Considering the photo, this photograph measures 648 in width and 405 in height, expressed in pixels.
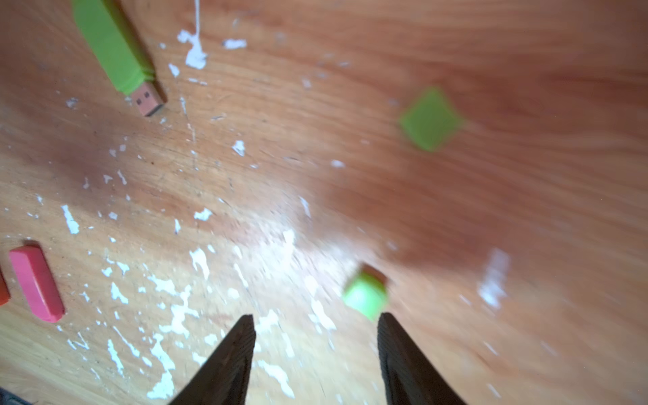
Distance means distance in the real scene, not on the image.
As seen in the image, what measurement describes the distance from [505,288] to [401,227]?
0.056m

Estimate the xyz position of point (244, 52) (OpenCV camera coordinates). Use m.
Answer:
(-0.033, -0.061, 0.102)

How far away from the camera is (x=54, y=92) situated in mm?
129

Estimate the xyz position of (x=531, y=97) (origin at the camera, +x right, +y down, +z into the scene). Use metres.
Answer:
(0.082, -0.036, 0.086)

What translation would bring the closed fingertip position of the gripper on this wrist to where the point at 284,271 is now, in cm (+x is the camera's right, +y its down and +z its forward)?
(-1.9, -1.1, 3.5)

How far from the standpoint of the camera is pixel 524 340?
113mm

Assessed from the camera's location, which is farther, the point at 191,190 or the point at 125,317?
the point at 125,317

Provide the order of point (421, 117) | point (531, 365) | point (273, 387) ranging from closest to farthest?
1. point (421, 117)
2. point (531, 365)
3. point (273, 387)

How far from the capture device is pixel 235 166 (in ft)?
0.389

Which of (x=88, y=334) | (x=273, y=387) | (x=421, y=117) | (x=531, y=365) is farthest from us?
(x=88, y=334)

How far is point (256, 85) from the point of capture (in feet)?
0.346

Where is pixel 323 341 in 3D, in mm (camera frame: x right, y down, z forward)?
(4, 81, 138)

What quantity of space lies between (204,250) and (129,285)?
0.235ft

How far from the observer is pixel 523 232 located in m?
0.100

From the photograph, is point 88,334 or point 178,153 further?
point 88,334

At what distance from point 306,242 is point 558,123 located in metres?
0.116

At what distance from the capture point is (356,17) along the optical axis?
0.090 metres

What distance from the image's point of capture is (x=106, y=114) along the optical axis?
126mm

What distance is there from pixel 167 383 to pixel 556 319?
25.8cm

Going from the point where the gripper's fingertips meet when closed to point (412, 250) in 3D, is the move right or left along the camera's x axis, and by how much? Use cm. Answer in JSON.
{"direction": "right", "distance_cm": 4.6}

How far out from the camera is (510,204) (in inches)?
3.84

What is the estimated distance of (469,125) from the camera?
0.304 ft

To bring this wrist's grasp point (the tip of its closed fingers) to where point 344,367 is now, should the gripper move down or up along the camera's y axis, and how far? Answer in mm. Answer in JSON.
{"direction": "down", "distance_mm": 47}

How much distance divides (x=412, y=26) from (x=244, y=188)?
100 millimetres

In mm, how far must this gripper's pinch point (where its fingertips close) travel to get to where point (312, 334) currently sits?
51

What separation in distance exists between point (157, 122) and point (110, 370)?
20.8 cm

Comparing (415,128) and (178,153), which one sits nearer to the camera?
(415,128)
